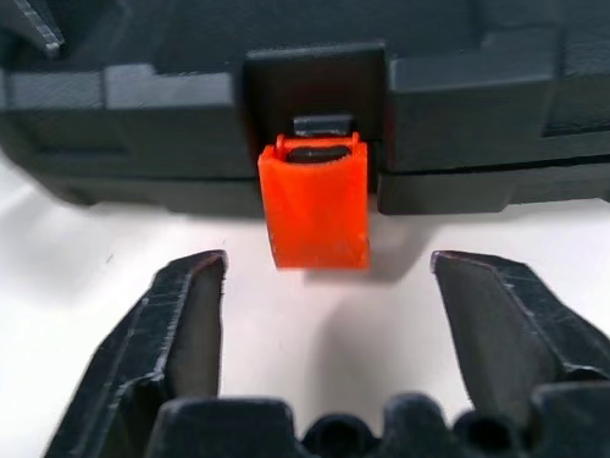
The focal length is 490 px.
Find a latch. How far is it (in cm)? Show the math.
Position in the image: (315, 202)
Opposite edges: (312, 137), (315, 270)
Size in the image = √((315 - 312)² + (270 - 137)²) = 133 px
Real size ≈ 3.6 cm
Depth = focal length × real size / size in the image = 490 × 3.6 / 133 = 13.3 cm
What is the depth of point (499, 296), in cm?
7.9
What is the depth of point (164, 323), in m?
0.070
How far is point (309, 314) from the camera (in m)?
0.147
